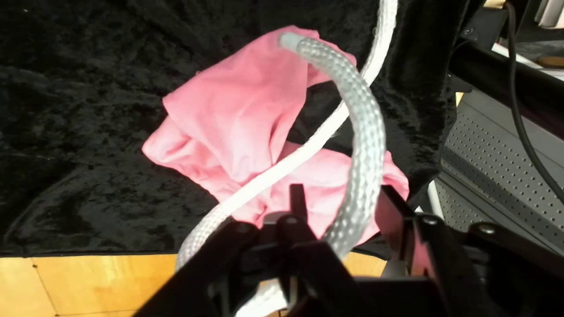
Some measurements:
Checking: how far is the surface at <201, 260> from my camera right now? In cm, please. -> 10.1 centimeters
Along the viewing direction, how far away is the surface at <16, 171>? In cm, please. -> 30.6 centimeters
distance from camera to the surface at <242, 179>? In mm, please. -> 280 millimeters
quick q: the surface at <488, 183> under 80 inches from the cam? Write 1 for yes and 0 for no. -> 1
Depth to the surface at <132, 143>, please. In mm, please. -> 307 millimeters
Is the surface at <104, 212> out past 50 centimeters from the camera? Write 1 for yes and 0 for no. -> 0
